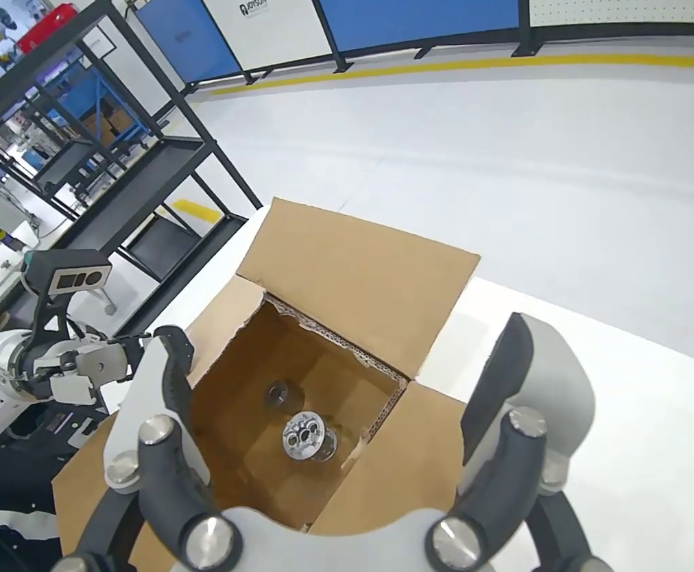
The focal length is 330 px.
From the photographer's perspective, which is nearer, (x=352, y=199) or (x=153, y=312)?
(x=153, y=312)

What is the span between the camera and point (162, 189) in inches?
33.38

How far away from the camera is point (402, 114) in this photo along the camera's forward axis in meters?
2.018

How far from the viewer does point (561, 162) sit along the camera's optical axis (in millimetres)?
1332

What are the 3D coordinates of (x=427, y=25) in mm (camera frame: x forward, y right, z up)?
(2141, 513, 1668)

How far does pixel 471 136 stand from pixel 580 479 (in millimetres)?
1669

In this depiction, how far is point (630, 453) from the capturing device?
0.302 metres

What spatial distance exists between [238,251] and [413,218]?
2.956 ft

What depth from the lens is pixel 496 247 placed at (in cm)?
121.9

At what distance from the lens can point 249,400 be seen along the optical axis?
514 millimetres

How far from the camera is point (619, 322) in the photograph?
0.909 m

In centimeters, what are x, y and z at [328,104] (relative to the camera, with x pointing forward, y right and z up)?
(251.7, -14.8, 132.5)

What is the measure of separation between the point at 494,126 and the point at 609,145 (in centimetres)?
51.9

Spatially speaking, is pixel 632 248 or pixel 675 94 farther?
pixel 675 94

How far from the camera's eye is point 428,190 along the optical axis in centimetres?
153.9

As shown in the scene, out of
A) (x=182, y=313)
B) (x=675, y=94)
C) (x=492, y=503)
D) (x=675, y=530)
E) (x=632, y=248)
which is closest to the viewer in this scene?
(x=492, y=503)

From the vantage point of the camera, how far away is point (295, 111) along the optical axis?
105.84 inches

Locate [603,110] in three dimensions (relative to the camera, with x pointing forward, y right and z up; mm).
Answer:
(1400, 1108, 756)

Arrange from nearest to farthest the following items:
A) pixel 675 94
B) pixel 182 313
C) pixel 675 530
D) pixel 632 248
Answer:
1. pixel 675 530
2. pixel 182 313
3. pixel 632 248
4. pixel 675 94

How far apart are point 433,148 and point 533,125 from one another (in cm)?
46.1

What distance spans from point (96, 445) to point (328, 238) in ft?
1.228

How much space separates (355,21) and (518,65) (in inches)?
49.10

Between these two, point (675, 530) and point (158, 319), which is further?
point (158, 319)
